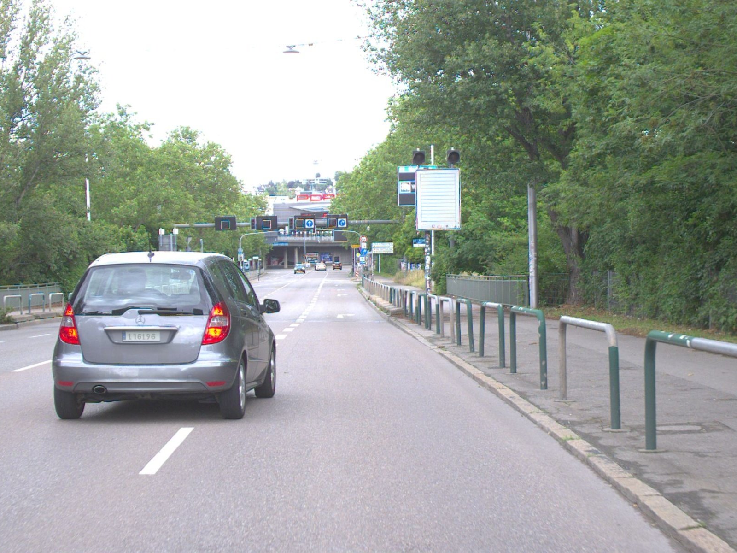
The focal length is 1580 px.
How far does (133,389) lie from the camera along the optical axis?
13.4 metres

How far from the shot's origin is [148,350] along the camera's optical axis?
44.4 feet

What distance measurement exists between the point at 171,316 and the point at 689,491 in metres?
5.32

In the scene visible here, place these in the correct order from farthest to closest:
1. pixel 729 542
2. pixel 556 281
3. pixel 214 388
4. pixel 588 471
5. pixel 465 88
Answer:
pixel 556 281, pixel 465 88, pixel 214 388, pixel 588 471, pixel 729 542

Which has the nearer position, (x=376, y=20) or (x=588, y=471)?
(x=588, y=471)

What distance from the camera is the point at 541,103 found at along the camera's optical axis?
44.0 m

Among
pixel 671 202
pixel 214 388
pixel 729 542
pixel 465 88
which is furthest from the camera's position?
pixel 465 88

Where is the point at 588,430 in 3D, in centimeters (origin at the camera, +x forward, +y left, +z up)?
(1335, -186, -129)

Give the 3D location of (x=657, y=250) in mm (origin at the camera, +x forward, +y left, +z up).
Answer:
(37693, -6887, 622)

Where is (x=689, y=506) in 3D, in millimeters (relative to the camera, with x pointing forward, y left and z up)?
(9365, -1900, -1349)

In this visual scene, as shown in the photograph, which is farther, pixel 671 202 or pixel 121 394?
pixel 671 202

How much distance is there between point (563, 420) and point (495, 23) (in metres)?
32.8

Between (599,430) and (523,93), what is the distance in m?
32.9

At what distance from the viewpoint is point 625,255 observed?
4087cm

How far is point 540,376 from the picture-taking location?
2025 centimetres

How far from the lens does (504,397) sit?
696 inches

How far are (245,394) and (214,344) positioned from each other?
0.93 meters

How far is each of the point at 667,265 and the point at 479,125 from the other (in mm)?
10450

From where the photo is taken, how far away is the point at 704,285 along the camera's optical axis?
32153mm

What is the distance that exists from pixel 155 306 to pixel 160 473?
283 cm

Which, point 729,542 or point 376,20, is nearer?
point 729,542

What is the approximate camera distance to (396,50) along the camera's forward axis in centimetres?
5121

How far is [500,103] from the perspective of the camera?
44.1 m
